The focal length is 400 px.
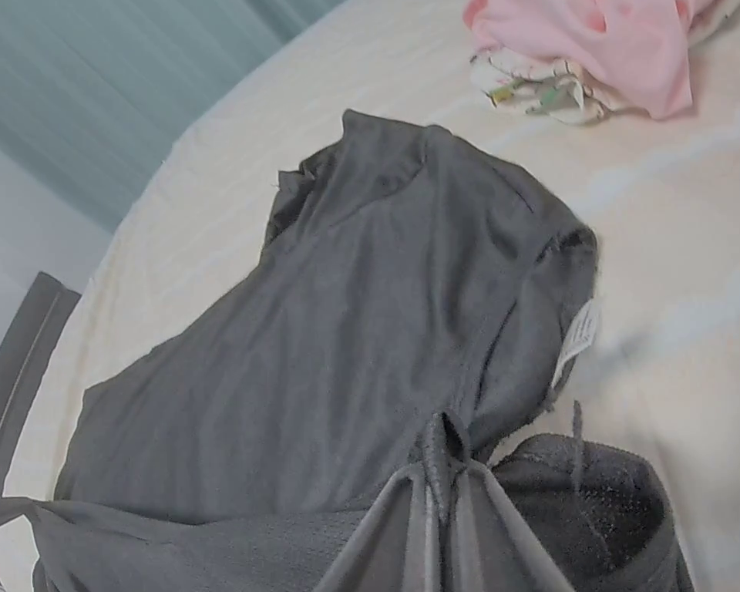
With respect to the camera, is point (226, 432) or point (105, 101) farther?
point (105, 101)

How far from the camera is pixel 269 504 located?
19.4cm

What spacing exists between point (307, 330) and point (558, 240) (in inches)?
6.16

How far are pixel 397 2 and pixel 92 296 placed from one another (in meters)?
0.925

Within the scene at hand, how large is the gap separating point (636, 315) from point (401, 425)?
0.107m

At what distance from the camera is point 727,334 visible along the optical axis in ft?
0.350

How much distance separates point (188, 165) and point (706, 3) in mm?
1012

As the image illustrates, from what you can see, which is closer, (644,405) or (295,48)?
(644,405)

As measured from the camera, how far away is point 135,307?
0.565m

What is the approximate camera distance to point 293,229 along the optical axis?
322mm

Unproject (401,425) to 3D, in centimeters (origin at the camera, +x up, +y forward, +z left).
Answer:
(-5.6, 16.9, -1.3)

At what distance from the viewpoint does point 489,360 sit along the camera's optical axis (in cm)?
15.6

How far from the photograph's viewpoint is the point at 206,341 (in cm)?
32.7

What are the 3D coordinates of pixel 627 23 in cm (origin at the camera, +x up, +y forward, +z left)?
(12.9, 13.8, -11.9)

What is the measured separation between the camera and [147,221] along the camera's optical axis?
0.855 metres

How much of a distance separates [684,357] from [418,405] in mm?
108

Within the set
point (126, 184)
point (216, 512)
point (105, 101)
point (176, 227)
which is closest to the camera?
point (216, 512)

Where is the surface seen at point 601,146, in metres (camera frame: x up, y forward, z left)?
(0.078, 0.180, -0.122)

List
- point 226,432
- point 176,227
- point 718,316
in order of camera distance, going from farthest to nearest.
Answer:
1. point 176,227
2. point 226,432
3. point 718,316

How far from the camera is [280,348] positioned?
25.7 centimetres

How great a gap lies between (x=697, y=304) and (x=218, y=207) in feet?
1.803

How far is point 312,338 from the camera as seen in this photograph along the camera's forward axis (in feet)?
0.791
